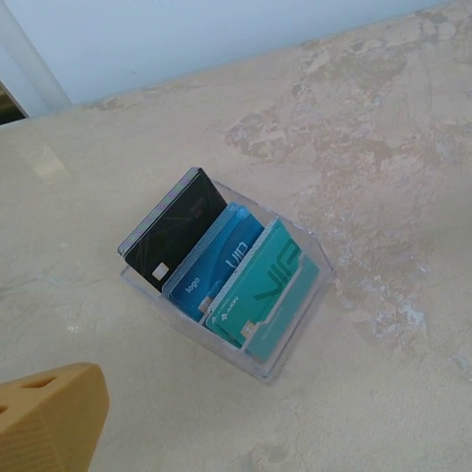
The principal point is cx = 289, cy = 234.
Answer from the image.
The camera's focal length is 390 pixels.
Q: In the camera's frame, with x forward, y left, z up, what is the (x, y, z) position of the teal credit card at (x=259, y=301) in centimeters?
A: (27.8, 2.2, -4.8)
